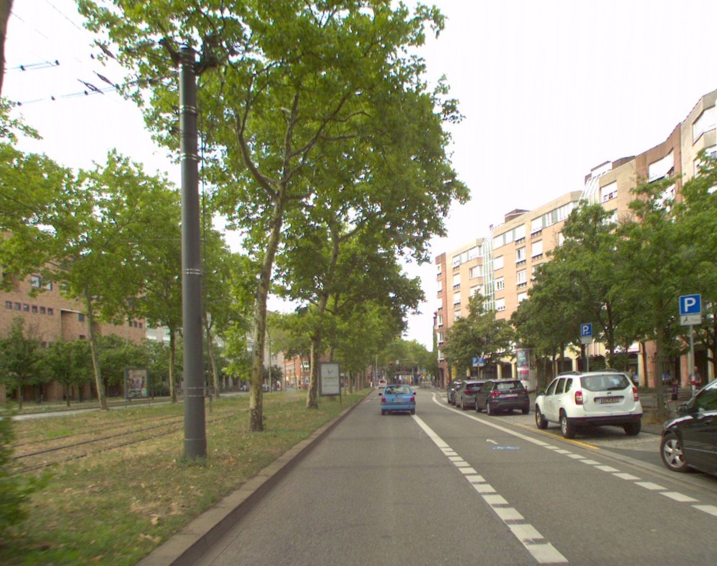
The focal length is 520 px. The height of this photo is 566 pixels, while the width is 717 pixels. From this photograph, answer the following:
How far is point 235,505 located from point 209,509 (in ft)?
1.04

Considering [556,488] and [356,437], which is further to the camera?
[356,437]

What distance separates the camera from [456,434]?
14.4 m

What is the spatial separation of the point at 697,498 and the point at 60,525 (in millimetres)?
7070

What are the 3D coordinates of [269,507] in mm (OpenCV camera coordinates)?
(-1086, 2693, 6035)

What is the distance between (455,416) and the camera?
21612 mm

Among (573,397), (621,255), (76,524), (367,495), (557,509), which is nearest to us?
(76,524)

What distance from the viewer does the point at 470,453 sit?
1020 centimetres

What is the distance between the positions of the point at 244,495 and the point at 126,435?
11.4 meters

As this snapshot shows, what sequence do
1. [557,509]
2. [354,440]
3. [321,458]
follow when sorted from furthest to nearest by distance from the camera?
[354,440], [321,458], [557,509]

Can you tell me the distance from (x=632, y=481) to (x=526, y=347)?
36.5 m

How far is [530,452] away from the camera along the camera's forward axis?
1029 cm

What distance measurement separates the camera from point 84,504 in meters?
5.42

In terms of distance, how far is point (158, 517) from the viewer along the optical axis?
15.9 ft

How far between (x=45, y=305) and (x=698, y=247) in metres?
74.4

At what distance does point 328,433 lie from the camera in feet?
48.8

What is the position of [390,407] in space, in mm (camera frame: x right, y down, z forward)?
(1390, 5416, 22463)

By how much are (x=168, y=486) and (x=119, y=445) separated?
293 inches

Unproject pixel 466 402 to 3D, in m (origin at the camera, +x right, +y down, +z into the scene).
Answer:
(5.51, 5.98, 25.71)

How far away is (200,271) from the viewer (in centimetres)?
950

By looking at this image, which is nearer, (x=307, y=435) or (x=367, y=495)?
(x=367, y=495)

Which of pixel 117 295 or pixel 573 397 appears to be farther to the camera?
pixel 117 295

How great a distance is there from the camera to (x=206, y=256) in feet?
32.0
